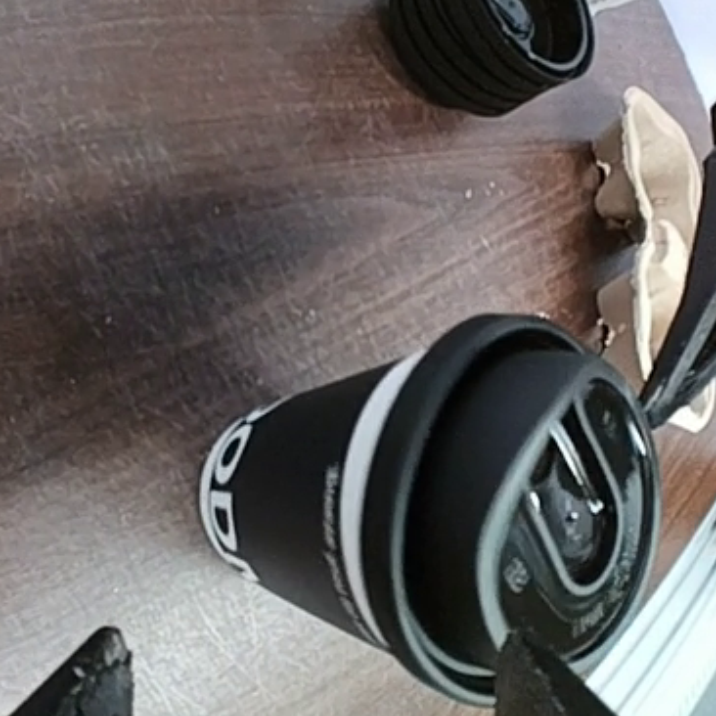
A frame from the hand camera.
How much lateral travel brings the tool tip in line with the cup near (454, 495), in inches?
right: 0.9 inches

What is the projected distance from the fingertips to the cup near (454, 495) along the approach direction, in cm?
2.5 centimeters

